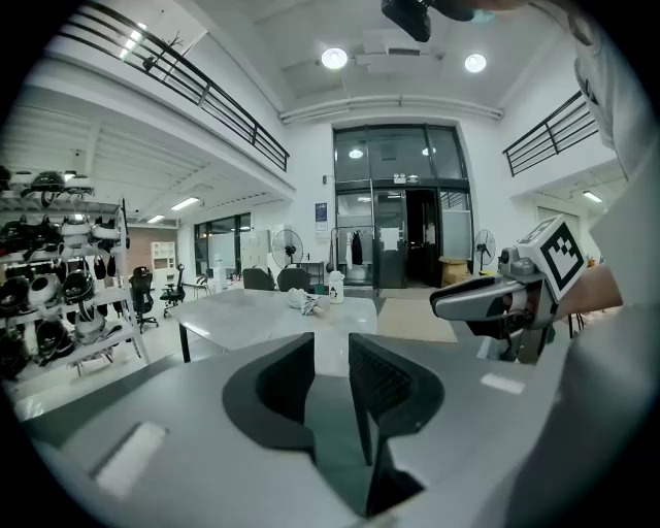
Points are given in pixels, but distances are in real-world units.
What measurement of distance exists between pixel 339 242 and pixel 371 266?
0.978m

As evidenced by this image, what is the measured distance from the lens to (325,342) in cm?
48.7

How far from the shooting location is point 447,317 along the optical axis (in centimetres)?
15.0

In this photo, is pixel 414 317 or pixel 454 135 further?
pixel 454 135

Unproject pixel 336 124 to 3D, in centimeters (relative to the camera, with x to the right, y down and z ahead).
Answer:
(11.9, -366.0, 340.5)

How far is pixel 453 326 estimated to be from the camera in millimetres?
1629

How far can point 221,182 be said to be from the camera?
8.917 ft

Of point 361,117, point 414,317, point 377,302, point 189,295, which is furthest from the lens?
point 189,295

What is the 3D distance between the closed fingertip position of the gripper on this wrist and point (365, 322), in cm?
57.2

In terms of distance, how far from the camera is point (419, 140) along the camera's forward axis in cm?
323.7

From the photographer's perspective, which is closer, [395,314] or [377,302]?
[395,314]

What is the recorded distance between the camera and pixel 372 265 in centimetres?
365.7

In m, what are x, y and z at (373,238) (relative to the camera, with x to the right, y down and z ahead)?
(0.989, -0.496, 3.606)

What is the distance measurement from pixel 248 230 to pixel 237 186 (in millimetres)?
1434

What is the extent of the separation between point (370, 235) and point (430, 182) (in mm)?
2027

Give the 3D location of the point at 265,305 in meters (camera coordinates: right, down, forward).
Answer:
(-0.386, 0.269, 0.838)

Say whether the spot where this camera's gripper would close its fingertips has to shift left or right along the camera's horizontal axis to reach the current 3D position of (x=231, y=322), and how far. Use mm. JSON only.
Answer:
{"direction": "left", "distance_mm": 466}

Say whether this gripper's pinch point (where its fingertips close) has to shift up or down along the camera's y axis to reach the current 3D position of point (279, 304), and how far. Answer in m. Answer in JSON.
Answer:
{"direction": "down", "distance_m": 0.211}

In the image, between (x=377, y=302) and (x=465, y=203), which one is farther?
(x=465, y=203)

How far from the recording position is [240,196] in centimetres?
372.9

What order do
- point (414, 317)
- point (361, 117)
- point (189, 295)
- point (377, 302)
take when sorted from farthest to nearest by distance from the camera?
point (189, 295), point (361, 117), point (377, 302), point (414, 317)

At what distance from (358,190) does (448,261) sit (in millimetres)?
2653

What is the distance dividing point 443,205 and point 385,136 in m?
2.407

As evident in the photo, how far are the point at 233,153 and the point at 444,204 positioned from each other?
4519mm

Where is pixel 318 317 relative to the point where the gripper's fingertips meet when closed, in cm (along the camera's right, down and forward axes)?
(-7.4, 21.7, 58.7)

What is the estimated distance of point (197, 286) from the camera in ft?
12.192

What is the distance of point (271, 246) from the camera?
11.661 feet
